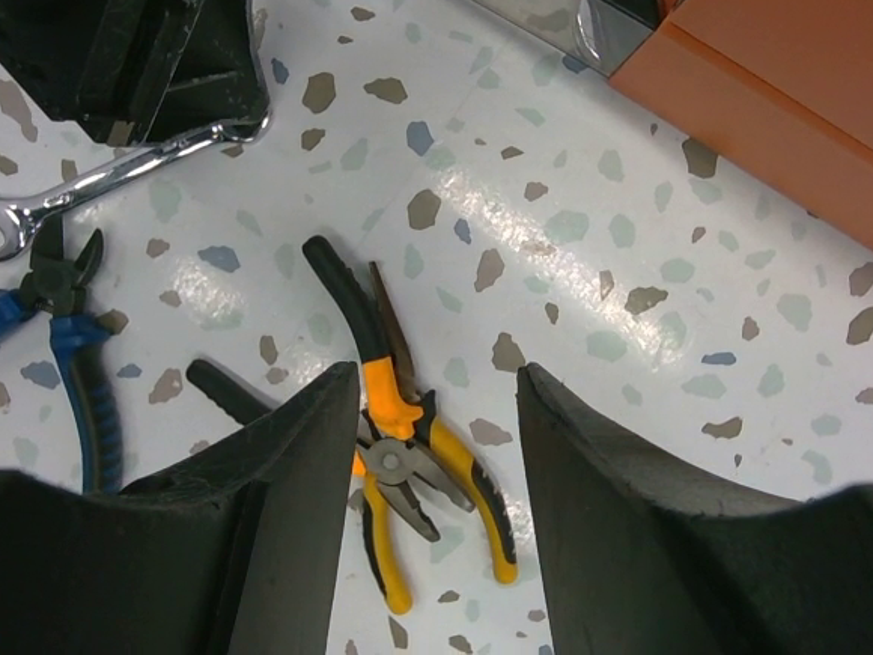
From the blue-handled pliers at (53, 286), the jaws are off to the right as seen in the photo.
direction to move the silver spanner at (18, 217) to reach the orange-and-black pliers at (404, 413), left or right: right
Considering only the image's vertical axis, the way the orange-and-black pliers at (404, 413) lies from the blue-handled pliers at (53, 286) is down.
